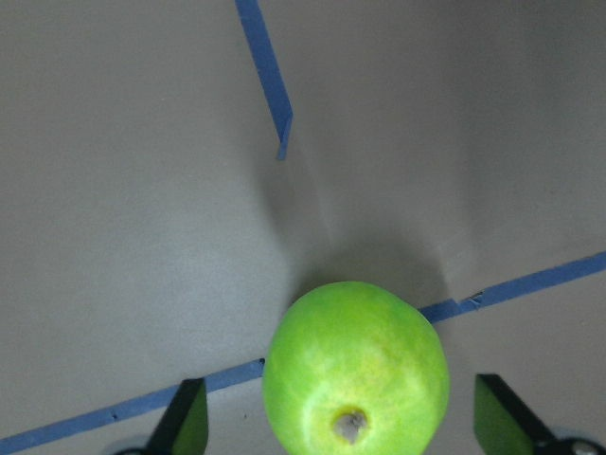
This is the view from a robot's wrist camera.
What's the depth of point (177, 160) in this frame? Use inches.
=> 8.3
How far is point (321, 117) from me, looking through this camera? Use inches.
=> 8.1
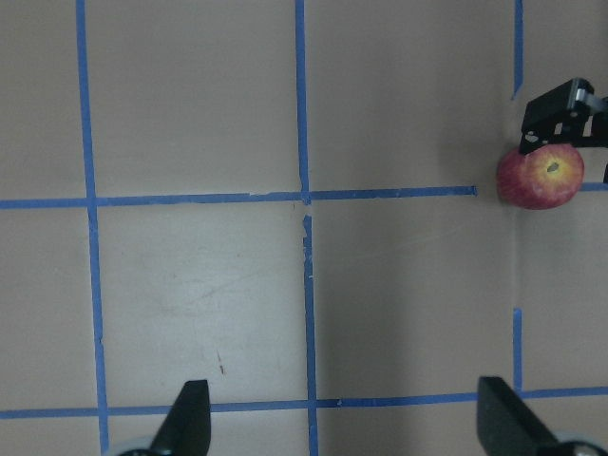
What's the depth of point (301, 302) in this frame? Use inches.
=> 19.8
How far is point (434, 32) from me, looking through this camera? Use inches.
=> 19.2
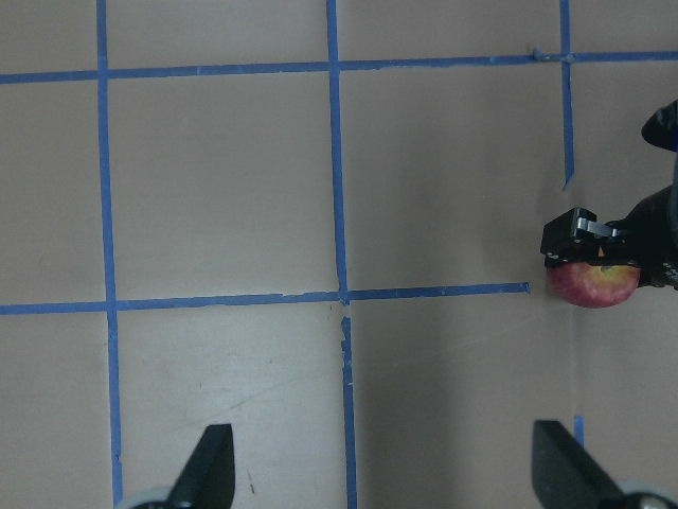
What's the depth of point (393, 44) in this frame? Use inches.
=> 20.1
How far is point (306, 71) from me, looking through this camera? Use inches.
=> 20.1
